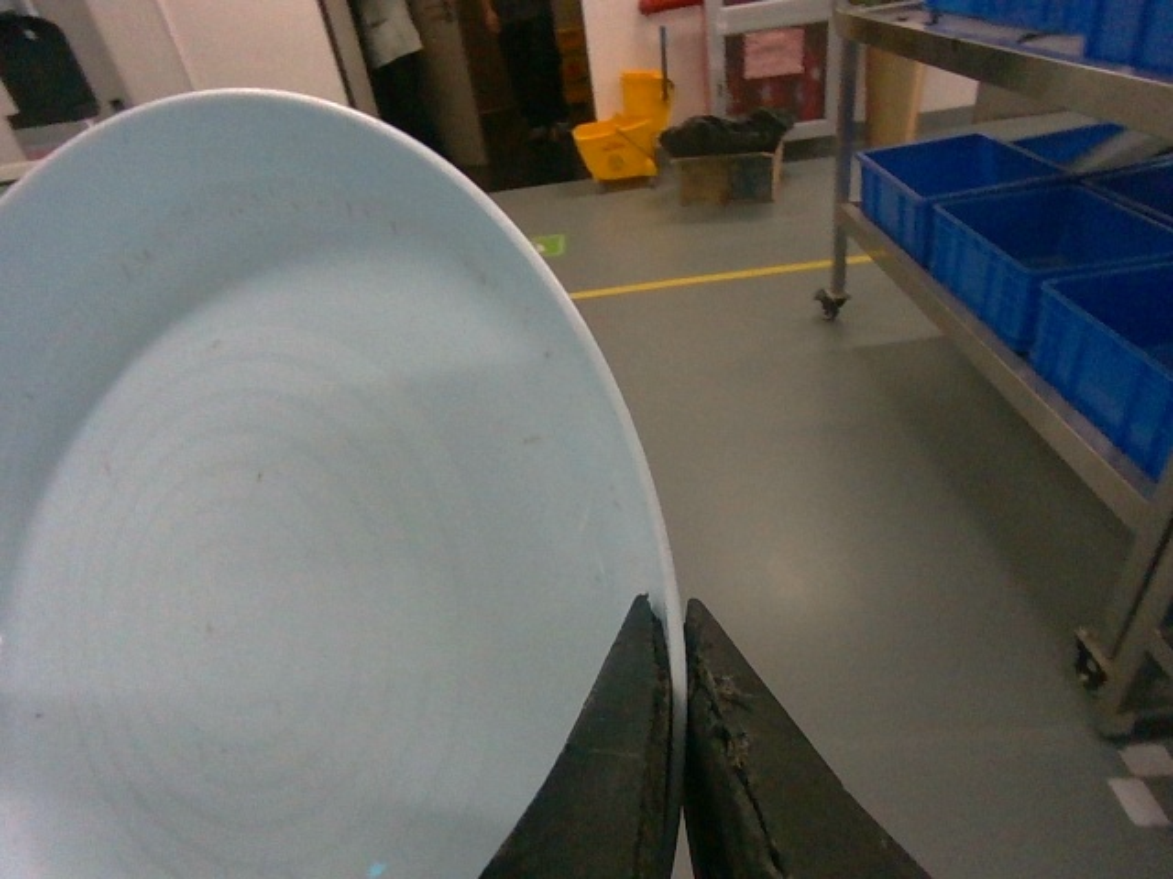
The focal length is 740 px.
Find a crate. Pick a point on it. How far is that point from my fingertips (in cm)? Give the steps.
Where the fingertips would meet: at (661, 623), depth ≈ 10.1 cm
Crate: at (986, 270), depth ≈ 146.8 cm
Ahead = object depth − fingertip depth = 146.8 − 10.1 = 136.7 cm
Right of the fingertips ≈ 77.6 cm
Down from the fingertips ≈ -40.0 cm
Total distance = √(ahead² + right² + down²) = √(136.7² + 77.6² + (-40.0)²) = 162.2 cm
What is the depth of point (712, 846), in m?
0.077
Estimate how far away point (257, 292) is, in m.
0.138
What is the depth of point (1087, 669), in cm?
120.8
